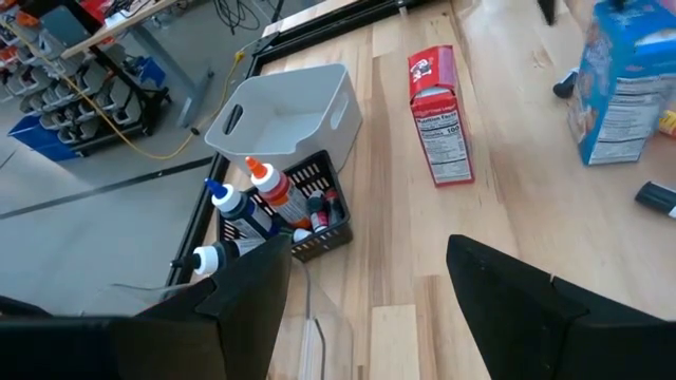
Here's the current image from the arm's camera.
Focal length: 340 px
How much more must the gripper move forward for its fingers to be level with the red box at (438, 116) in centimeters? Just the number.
19.8
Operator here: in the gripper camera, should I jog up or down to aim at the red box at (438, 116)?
up
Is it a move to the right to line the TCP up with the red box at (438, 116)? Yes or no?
Yes.
